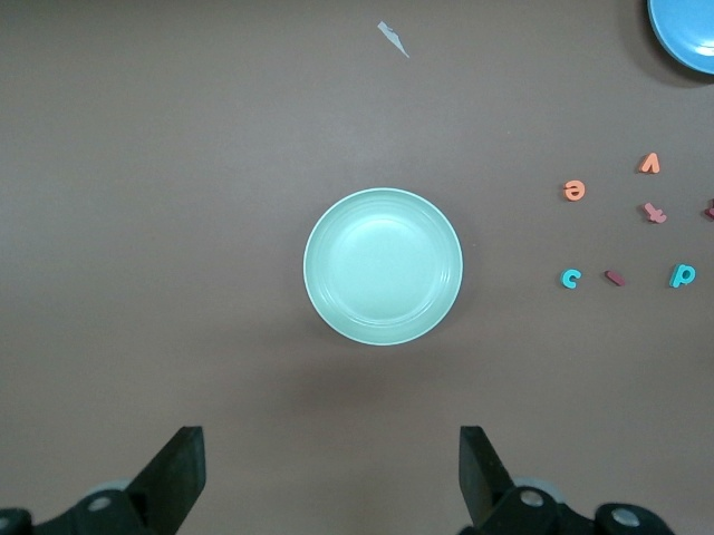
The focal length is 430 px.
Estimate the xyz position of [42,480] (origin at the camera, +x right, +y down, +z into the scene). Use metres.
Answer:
(-0.437, 0.287, 0.591)

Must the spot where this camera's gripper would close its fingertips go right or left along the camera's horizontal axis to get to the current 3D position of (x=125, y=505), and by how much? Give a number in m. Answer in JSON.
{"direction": "left", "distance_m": 0.046}

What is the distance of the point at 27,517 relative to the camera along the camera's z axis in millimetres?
99

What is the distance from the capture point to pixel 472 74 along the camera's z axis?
53.4 cm

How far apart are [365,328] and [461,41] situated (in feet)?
1.233

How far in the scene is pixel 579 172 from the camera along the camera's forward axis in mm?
551

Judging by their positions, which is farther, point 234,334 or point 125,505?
point 234,334

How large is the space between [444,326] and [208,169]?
0.365 meters

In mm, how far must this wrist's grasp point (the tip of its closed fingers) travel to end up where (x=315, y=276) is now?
387

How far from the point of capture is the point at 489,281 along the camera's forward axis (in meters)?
0.566

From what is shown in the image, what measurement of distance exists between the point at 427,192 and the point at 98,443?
557mm

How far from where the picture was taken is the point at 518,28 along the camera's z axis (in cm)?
52.8

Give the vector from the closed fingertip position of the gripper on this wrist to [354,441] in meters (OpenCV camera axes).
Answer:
(0.002, 0.170, 0.426)

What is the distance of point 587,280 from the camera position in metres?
0.568

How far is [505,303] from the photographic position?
0.570m

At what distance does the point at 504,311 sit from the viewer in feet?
1.874

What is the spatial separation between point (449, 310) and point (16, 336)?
0.572m

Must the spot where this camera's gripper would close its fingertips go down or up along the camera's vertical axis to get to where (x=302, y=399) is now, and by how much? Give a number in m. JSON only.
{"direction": "down", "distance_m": 0.109}

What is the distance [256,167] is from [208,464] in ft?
1.335

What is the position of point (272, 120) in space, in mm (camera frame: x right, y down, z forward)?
(-109, -189, 537)

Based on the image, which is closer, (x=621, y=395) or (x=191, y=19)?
(x=191, y=19)

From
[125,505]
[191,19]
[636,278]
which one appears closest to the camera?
[125,505]

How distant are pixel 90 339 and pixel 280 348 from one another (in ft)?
0.825

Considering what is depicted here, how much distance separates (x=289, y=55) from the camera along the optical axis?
0.528 metres

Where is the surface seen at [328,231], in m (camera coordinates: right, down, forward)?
(-0.040, -0.052, 0.543)

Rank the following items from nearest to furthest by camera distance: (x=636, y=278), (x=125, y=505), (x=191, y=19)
(x=125, y=505)
(x=191, y=19)
(x=636, y=278)
